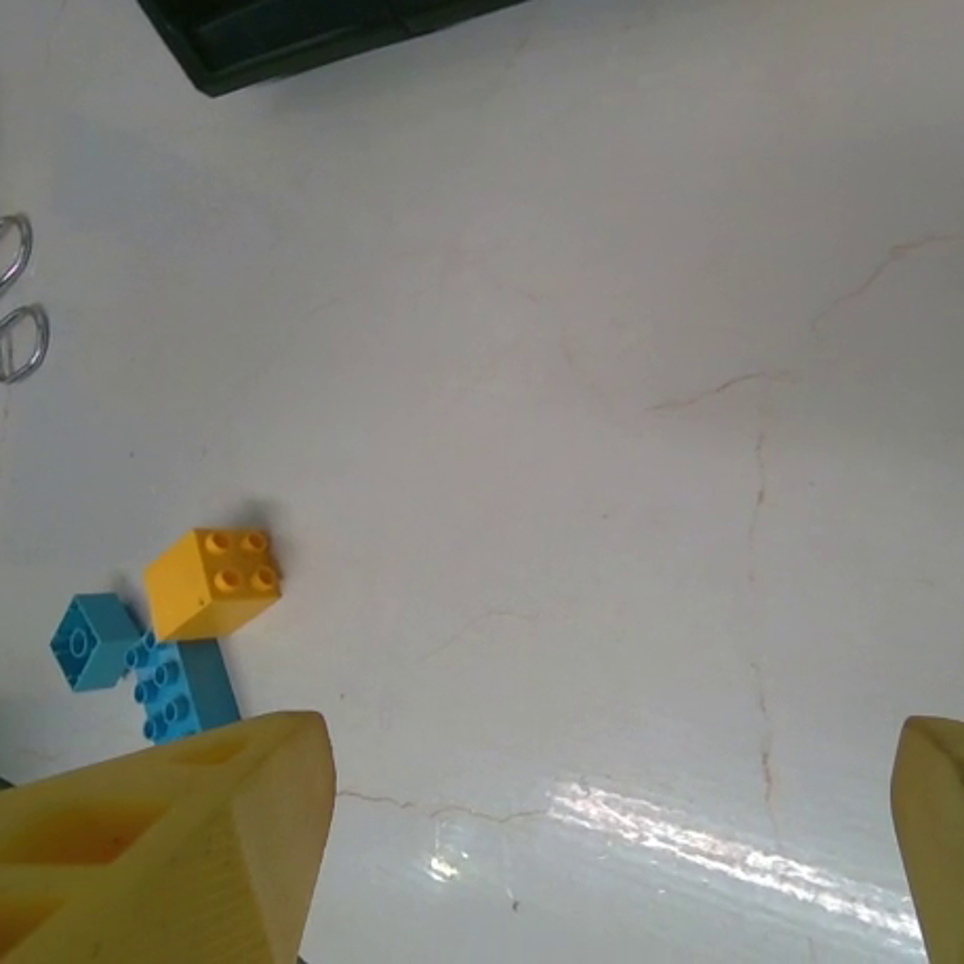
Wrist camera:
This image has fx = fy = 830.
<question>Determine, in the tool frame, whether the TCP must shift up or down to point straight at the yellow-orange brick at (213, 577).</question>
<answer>down</answer>
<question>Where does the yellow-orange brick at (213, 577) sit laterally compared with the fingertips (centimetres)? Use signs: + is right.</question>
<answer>-15.2</answer>
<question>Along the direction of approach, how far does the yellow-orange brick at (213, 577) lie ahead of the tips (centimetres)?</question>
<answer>19.1</answer>
